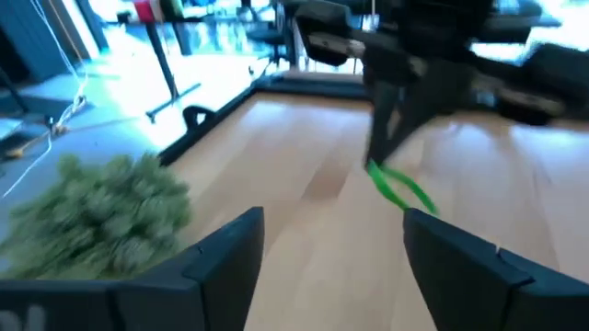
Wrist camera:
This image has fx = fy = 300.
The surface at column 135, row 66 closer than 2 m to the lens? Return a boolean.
False
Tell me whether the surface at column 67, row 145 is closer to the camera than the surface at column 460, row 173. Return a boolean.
False
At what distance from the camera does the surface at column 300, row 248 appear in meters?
0.3
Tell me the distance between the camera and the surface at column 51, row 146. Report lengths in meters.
2.4
